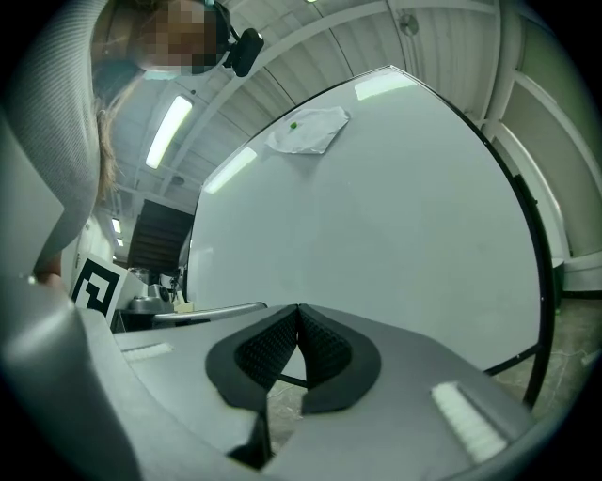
[request] distance camera the spot at pixel (x=356, y=125)
A) 28.3 cm
B) 41.5 cm
[reply] A
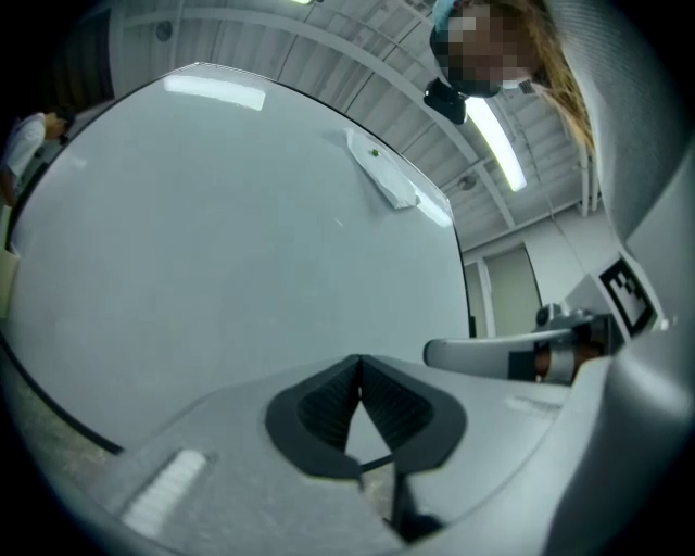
[request] distance camera the spot at pixel (x=428, y=327)
A) 11.9 cm
B) 19.3 cm
C) 31.3 cm
[reply] C
